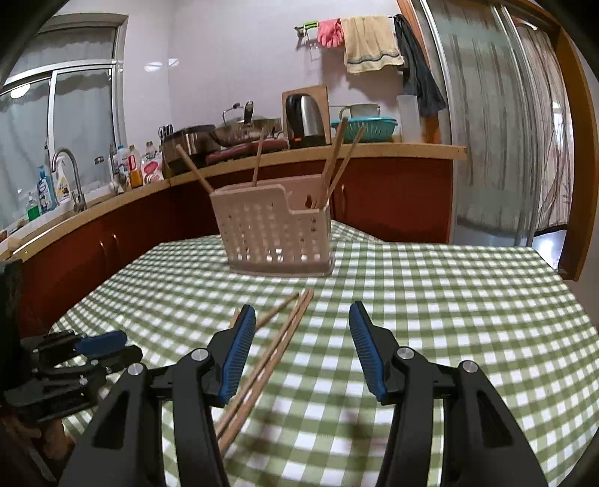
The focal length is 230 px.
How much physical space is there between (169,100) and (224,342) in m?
1.99

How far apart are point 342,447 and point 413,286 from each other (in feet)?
0.77

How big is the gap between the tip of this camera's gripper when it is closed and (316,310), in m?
0.16

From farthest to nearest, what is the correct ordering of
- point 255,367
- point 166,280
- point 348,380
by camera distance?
point 166,280 > point 255,367 > point 348,380

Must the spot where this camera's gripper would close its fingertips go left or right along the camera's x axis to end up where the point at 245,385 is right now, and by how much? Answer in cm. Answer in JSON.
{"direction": "left", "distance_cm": 5.4}

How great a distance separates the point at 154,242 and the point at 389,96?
1314 millimetres

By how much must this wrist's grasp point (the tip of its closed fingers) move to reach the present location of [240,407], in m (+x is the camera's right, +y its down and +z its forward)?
(-0.055, 0.100, 0.036)

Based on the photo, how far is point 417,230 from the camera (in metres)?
0.64

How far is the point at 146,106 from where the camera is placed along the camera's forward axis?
3.628 feet

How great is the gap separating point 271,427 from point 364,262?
289 millimetres

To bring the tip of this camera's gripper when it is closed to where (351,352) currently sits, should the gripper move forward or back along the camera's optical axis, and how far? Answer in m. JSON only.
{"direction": "forward", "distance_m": 0.086}

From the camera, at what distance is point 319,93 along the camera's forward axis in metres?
0.99

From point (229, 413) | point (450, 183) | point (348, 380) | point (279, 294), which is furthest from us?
point (450, 183)

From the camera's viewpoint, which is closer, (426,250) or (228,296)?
(228,296)

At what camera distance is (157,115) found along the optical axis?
1220 mm

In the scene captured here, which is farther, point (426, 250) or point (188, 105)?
point (188, 105)

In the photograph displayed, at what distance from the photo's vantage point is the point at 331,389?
178 millimetres

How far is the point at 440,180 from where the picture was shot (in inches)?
21.66

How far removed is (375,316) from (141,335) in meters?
0.33

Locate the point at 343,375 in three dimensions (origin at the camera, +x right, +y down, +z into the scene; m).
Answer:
(0.039, 0.115, 0.191)

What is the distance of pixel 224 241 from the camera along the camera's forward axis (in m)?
0.38

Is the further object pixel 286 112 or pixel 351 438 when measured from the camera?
pixel 286 112

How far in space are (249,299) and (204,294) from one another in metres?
0.09

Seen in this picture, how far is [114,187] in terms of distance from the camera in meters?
0.95

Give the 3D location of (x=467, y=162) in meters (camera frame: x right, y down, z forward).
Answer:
(1.052, -0.571, 1.092)

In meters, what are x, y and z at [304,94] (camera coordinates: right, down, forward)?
(0.013, -0.606, 0.732)

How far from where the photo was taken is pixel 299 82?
1010 millimetres
